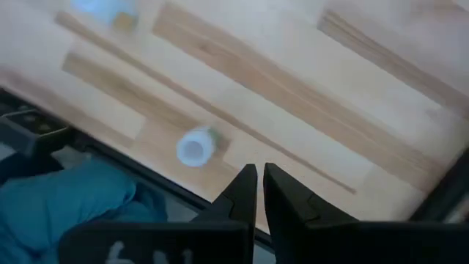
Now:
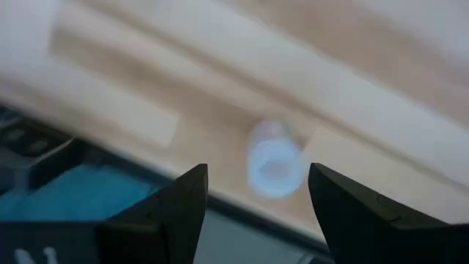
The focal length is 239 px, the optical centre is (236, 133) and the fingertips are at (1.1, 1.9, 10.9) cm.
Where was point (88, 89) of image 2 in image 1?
[85, 94]
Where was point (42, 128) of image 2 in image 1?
[48, 117]
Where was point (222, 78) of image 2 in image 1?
[176, 95]
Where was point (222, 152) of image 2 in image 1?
[170, 145]
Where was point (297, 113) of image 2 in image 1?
[226, 122]
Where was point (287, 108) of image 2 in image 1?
[219, 118]
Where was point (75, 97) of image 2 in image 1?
[75, 98]
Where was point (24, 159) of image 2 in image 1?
[34, 133]
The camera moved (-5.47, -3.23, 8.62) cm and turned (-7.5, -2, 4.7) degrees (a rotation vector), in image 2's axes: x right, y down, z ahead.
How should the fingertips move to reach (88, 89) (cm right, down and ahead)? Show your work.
Same point in image 1: (85, 94)
Lens distortion: small
With the camera's turn undone = (85, 94) rotated by (7.5, 2, -4.7) degrees = (89, 75)
Shift in y = 75 − 89 = -14 px
Pixels from centre = 75 − 133 = -58 px
Depth = (focal length × move down − pixels from centre × move ahead) ÷ shift = (239 × (-3.23) − (-58) × 8.62) ÷ (-14) = (-771.97 − (-499.96)) ÷ (-14) = -272.01 ÷ (-14) = 19.4 cm
Right of the camera ≈ -12.2 cm
Down from the camera ≈ -3.6 cm
From the fingertips = (right, down, depth) − fingertips = (-12.2, -3.6, 19.4) − (1.1, 1.9, 10.9) = (-13.3, -5.5, 8.5) cm
Between the fingers? no
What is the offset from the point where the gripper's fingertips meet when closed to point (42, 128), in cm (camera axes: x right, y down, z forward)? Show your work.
Same point in image 1: (48, 117)
Lens distortion: small
With the camera's turn undone = (48, 117) rotated by (7.5, 2, -4.7) degrees = (57, 101)
Shift in y = 101 − 128 = -27 px
Pixels from centre = 101 − 133 = -32 px
Depth = (focal length × move down − pixels from centre × move ahead) ÷ shift = (239 × (-3.23) − (-32) × 8.62) ÷ (-27) = (-771.97 − (-275.84)) ÷ (-27) = -496.13 ÷ (-27) = 18.4 cm
Right of the camera ≈ -15.2 cm
Down from the camera ≈ -0.3 cm
From the fingertips = (right, down, depth) − fingertips = (-15.2, -0.3, 18.4) − (1.1, 1.9, 10.9) = (-16.3, -2.2, 7.5) cm
Between the fingers? no
